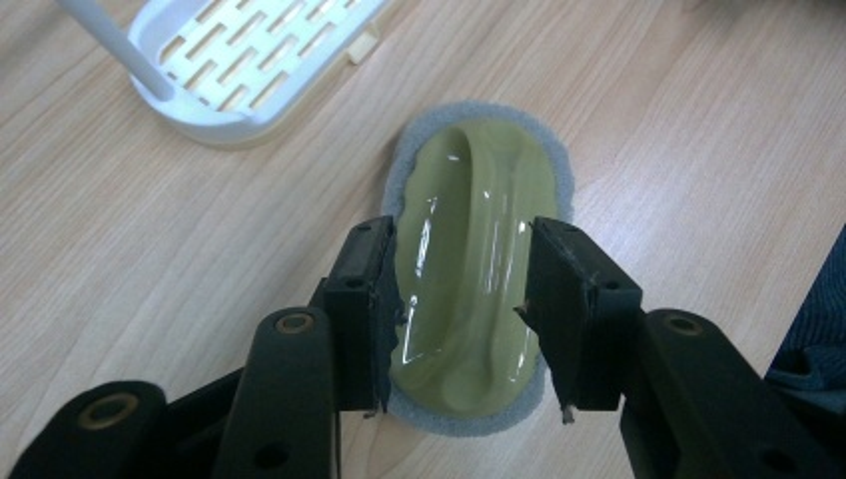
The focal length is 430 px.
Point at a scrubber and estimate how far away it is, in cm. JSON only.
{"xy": [479, 176], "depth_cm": 14.7}
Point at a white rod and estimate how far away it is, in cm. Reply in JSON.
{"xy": [142, 66], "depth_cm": 14.8}
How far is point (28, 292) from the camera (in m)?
0.179
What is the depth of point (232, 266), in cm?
18.7
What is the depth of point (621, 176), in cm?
20.7
